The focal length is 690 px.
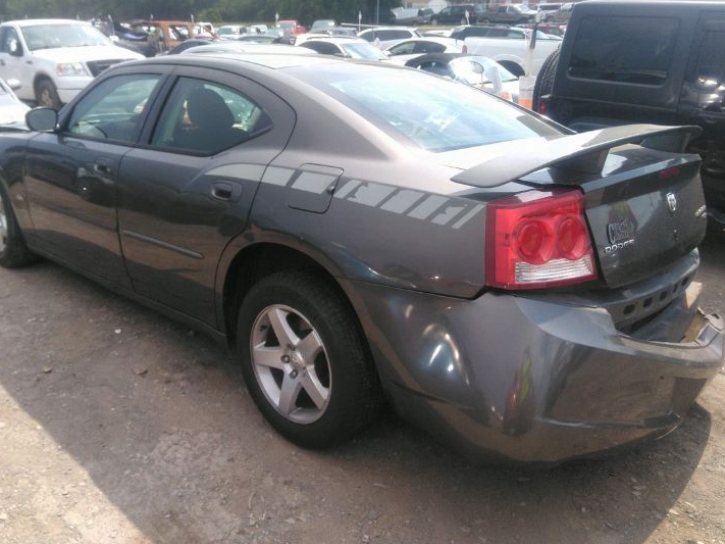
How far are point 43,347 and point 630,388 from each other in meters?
3.04

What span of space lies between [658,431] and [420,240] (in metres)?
1.06

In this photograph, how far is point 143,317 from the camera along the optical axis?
414 cm

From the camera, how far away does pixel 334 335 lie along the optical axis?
2.53 m

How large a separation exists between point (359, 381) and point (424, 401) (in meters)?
0.32

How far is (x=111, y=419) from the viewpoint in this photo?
3.11 m

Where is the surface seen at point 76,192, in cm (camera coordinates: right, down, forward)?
(-160, -44, 381)

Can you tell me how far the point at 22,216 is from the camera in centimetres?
450

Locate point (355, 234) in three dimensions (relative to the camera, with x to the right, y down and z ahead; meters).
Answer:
(-0.03, -0.13, 2.41)

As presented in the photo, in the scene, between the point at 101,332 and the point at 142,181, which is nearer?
the point at 142,181

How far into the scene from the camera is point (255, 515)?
2.52 metres

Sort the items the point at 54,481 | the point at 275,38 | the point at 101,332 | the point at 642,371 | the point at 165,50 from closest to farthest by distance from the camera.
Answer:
1. the point at 642,371
2. the point at 54,481
3. the point at 101,332
4. the point at 165,50
5. the point at 275,38

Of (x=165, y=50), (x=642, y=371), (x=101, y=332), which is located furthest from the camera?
(x=165, y=50)

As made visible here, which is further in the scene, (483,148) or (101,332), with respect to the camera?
(101,332)

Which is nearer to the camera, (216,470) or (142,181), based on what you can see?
(216,470)

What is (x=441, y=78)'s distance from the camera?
3.65 meters

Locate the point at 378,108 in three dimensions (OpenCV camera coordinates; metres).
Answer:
(0.07, -0.68, 2.87)

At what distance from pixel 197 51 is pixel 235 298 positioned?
5.45 ft

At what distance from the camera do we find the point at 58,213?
159 inches

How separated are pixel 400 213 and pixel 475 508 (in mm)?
1136

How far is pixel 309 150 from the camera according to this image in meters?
2.72

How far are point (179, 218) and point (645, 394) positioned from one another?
80.2 inches

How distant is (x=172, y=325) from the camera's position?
13.4 feet
